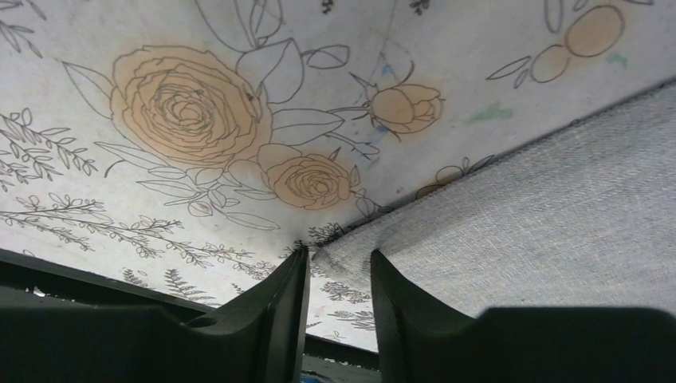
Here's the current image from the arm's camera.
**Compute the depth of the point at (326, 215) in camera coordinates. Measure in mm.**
127 millimeters

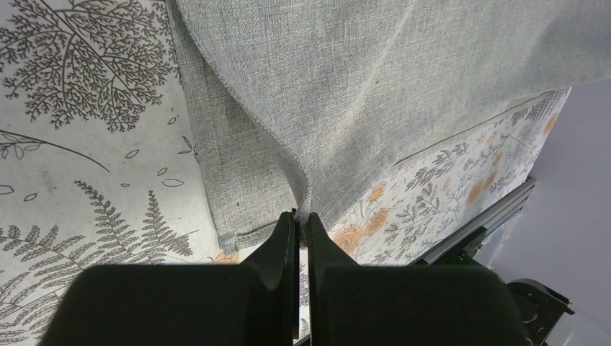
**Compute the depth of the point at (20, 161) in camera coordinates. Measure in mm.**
108 millimeters

